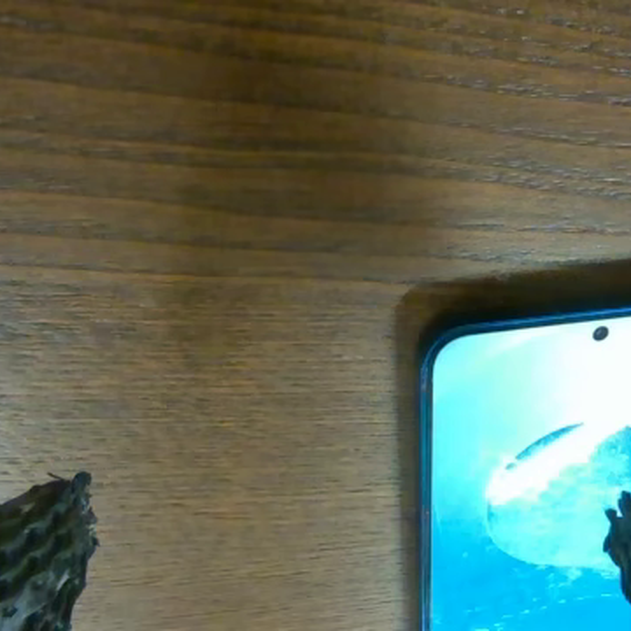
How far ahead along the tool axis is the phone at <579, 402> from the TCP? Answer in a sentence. The axial distance from the jaws to the phone at <579, 402> is 3.3 cm.
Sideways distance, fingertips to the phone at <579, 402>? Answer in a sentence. For the fingers to line up with the phone at <579, 402>, the hand should shift 4.8 cm to the right.
